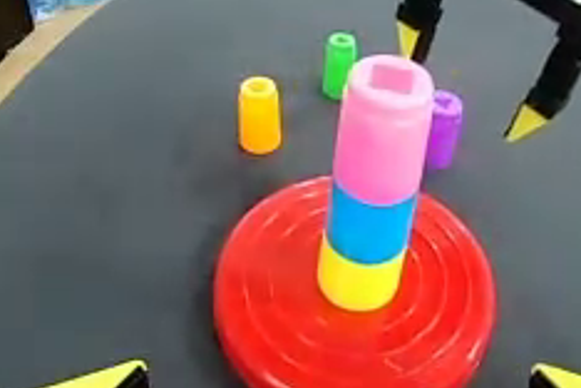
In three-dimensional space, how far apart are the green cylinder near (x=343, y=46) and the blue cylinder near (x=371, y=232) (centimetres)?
22.5 centimetres
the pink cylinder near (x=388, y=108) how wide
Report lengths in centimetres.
3.7 centimetres
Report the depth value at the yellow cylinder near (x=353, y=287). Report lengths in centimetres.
27.4 centimetres
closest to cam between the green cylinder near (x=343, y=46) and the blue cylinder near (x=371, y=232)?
The blue cylinder
